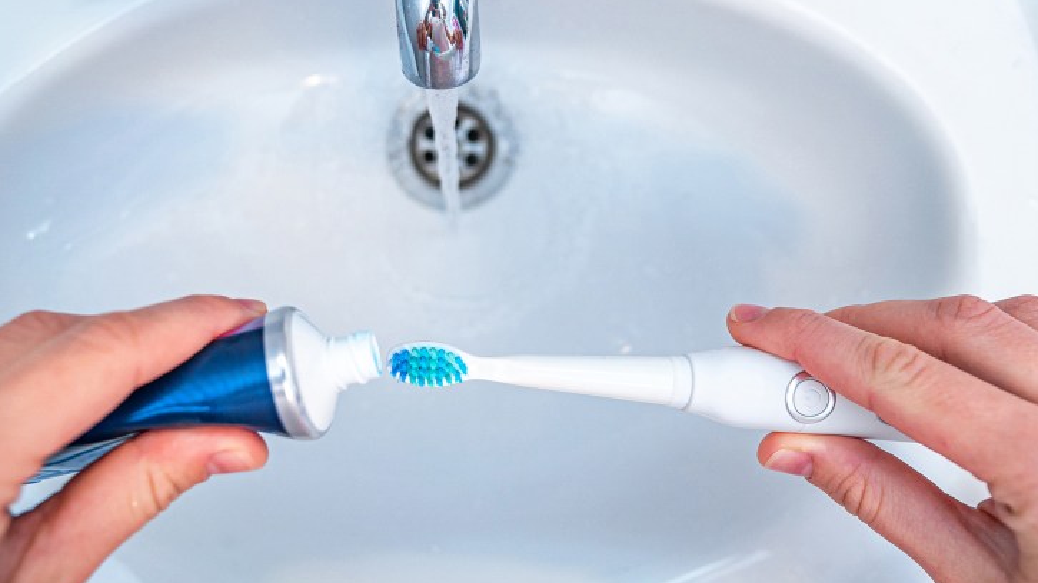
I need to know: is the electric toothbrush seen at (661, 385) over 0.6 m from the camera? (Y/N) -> N
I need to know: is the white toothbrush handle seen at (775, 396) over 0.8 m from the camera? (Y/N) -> N
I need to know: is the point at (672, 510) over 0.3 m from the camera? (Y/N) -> Y
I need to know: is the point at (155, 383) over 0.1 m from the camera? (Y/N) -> Y
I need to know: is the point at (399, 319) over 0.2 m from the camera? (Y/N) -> Y
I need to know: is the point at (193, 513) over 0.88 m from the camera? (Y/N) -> N
